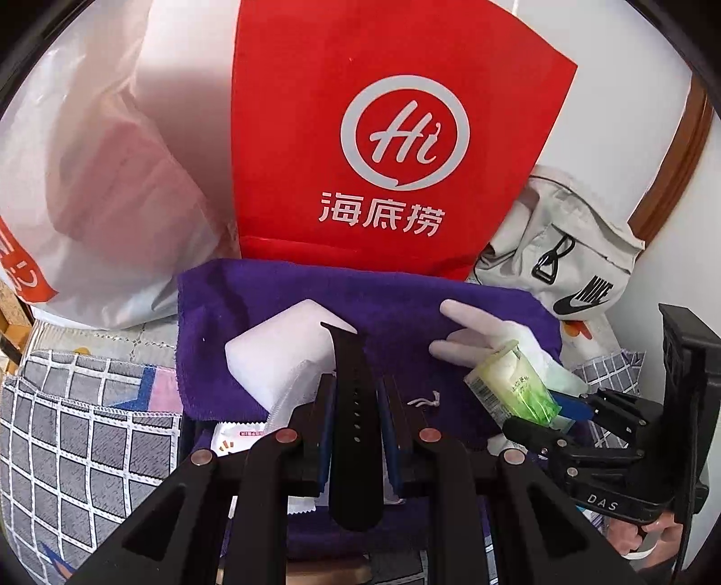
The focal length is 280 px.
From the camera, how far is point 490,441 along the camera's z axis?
0.614ft

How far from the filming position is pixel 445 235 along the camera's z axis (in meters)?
0.220

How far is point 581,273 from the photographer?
252mm

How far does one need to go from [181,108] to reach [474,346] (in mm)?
357

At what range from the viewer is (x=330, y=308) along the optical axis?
233mm

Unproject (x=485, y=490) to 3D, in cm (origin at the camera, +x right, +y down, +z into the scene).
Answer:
(3.8, 5.3, 6.3)

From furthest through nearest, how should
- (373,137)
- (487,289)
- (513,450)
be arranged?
(487,289) > (373,137) > (513,450)

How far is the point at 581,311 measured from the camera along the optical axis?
0.984ft

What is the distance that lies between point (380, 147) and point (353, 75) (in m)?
0.053

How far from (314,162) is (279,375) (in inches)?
5.39

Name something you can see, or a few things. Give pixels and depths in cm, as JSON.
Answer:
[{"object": "purple terry towel", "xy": [406, 297], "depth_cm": 24.8}, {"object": "black perforated rubber watch strap", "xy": [349, 405], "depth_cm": 11.1}]

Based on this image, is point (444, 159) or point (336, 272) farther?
point (336, 272)

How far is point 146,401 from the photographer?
0.519ft

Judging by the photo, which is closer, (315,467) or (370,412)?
(315,467)

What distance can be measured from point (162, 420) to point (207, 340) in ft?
0.241

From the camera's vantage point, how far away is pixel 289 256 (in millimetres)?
227

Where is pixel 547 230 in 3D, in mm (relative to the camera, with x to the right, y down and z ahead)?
(208, -89, 240)

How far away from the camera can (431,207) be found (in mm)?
197
